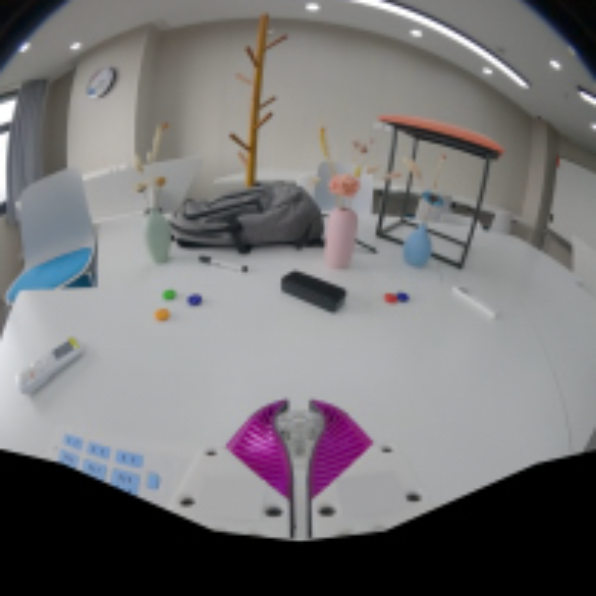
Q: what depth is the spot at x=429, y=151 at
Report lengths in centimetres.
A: 251.5
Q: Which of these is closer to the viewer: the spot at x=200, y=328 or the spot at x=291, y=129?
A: spot at x=200, y=328
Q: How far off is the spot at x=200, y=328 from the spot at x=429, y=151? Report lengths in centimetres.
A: 322.1
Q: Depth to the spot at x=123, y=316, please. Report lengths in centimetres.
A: 45.4
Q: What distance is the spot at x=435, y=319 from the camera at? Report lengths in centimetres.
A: 52.4
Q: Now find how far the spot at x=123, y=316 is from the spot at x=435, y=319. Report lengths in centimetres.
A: 65.2
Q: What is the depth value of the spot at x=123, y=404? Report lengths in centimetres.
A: 29.0
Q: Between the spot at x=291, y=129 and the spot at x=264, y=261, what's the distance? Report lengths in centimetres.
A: 229.5
